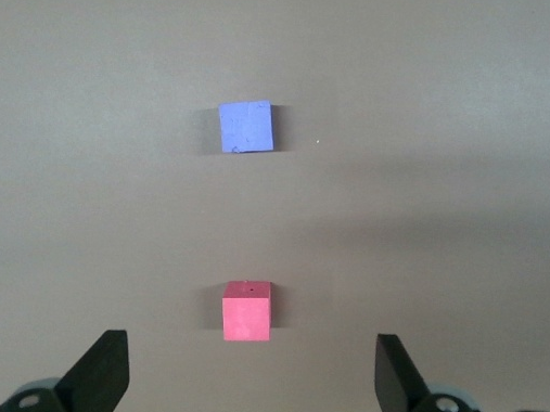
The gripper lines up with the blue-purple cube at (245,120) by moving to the left.
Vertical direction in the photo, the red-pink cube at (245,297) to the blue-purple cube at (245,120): up.
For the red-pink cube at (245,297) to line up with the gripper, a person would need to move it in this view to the right.
